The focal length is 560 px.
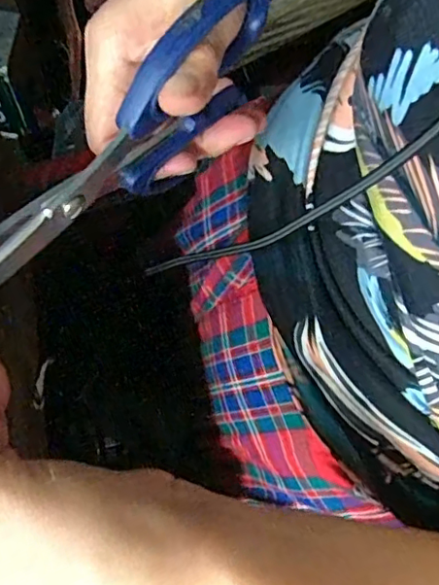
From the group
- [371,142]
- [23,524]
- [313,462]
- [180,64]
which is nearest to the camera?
[23,524]

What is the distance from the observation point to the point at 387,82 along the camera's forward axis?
0.23 meters

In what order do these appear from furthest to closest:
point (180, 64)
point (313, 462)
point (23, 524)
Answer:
1. point (313, 462)
2. point (180, 64)
3. point (23, 524)

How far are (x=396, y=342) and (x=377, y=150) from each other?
0.284 feet

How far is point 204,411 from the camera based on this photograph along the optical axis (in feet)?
1.30

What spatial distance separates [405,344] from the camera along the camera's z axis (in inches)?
9.99

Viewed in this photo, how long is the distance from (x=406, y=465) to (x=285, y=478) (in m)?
0.08

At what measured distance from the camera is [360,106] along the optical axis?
25.4 centimetres

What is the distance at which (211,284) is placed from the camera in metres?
0.34

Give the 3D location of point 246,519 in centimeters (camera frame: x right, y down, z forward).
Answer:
(1.0, 7.9, 19.3)

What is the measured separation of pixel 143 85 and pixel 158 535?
0.485ft

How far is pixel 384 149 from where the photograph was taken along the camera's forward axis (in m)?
0.24

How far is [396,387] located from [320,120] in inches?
5.66

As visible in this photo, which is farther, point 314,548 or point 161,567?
point 314,548

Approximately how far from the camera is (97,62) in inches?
8.94

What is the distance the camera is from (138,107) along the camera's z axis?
199 mm

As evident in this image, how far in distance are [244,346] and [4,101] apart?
67.1 centimetres

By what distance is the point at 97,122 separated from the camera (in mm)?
235

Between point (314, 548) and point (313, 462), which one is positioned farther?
point (313, 462)

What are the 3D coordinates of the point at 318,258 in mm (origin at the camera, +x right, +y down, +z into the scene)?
(47, -16, 268)

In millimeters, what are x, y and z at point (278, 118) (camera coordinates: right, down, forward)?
(34, -98, 321)

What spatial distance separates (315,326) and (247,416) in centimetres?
9.8
